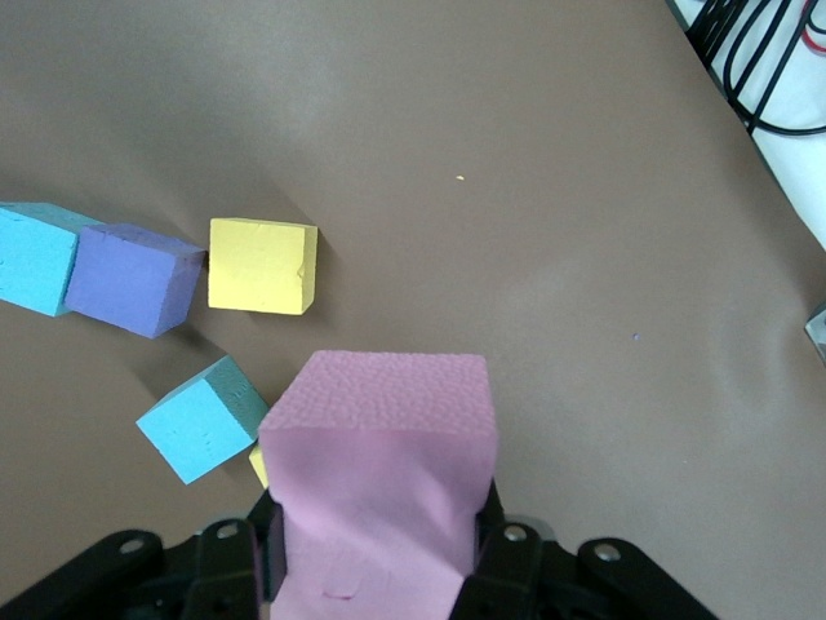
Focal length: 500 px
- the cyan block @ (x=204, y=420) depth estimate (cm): 35.0
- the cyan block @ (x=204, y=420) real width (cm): 8.1
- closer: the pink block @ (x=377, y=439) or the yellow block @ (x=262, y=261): pink block
